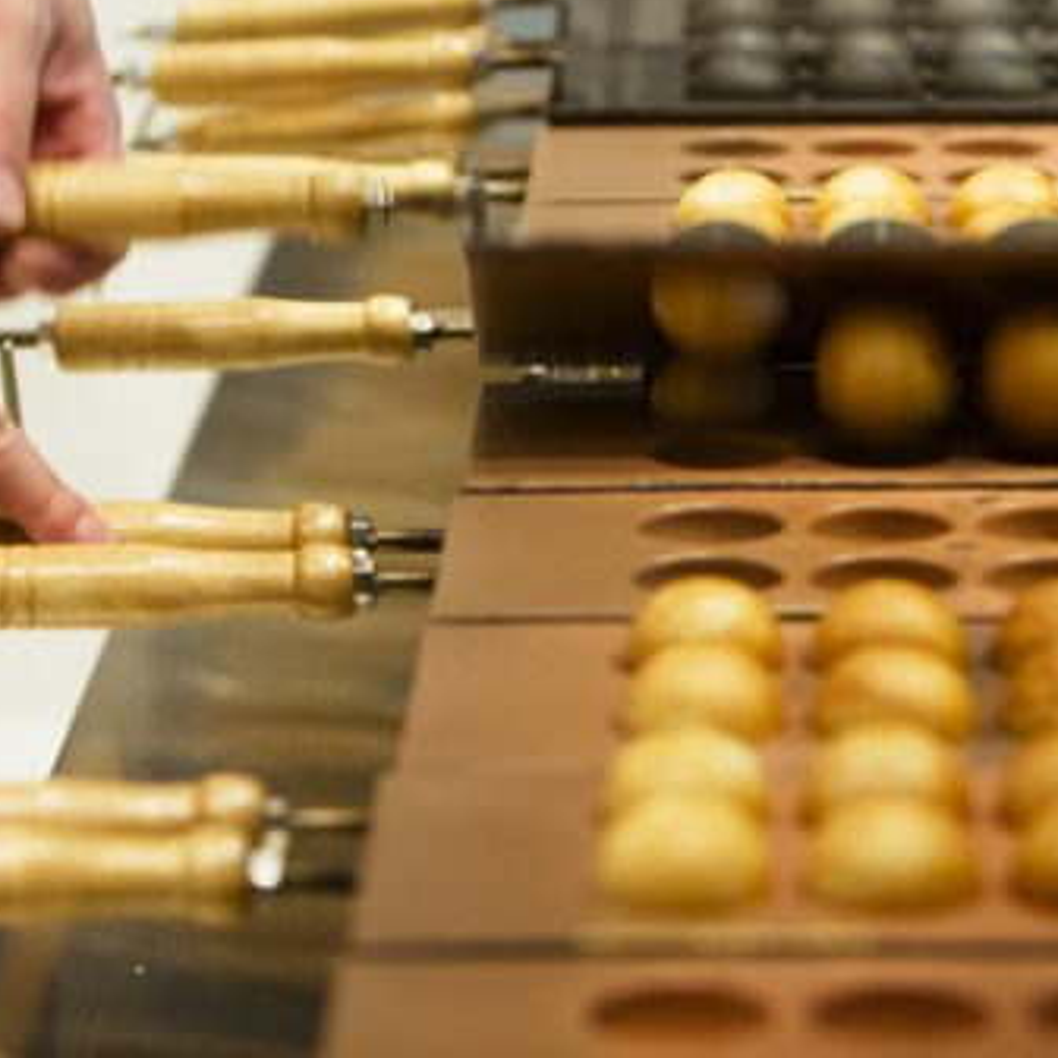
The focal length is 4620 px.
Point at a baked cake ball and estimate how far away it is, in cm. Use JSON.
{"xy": [895, 691], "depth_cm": 118.3}
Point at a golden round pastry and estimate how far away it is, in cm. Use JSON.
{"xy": [892, 854], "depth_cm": 110.0}
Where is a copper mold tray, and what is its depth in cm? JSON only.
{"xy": [552, 898], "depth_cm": 111.4}
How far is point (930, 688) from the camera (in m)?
1.183
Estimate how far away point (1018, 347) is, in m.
1.360
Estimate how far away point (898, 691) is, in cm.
118.3
